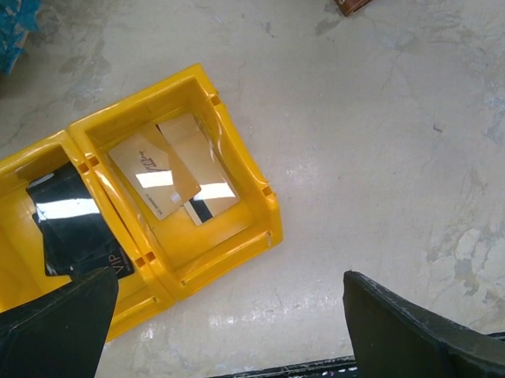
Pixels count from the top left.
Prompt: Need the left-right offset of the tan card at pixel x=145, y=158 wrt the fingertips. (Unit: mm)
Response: Probably 94 mm left.

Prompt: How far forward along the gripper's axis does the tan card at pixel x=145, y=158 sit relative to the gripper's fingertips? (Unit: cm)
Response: Still 21 cm.

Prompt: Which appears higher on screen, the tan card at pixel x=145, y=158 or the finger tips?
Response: The tan card at pixel x=145, y=158 is higher in the image.

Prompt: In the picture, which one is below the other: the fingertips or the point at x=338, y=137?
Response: The fingertips appear below the point at x=338, y=137 in the picture.

